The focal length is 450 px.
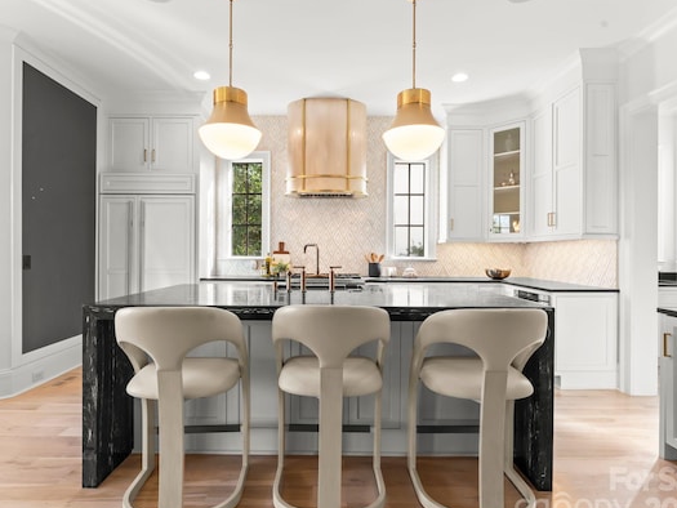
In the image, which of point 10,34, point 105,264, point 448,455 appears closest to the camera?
point 448,455

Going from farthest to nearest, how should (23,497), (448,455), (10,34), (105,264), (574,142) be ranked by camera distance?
(105,264) > (574,142) > (10,34) > (448,455) > (23,497)

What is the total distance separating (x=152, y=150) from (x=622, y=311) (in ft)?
15.6

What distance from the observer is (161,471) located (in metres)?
1.81

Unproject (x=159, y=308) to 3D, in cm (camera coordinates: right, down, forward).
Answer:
(-70, 22, 175)

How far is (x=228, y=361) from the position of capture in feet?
7.01

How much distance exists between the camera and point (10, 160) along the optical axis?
11.2 ft

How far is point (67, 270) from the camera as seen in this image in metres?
4.16

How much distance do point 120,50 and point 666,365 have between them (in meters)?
4.47

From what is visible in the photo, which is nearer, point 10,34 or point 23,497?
point 23,497

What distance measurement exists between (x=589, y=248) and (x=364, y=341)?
3.26 meters

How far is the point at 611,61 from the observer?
12.5ft

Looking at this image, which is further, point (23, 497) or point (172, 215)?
point (172, 215)

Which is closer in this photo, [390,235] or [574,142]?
[574,142]

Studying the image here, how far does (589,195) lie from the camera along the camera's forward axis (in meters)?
3.84

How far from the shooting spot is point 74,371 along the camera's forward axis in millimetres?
4144

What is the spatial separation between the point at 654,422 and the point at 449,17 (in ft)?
10.3

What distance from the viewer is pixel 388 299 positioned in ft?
7.63

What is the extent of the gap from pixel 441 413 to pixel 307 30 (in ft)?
9.39

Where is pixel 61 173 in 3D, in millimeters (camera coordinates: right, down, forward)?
(-2531, -735, 4046)

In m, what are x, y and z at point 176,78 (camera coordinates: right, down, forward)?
(-1.58, -1.71, 4.32)

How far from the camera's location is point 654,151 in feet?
12.2

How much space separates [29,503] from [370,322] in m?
1.74
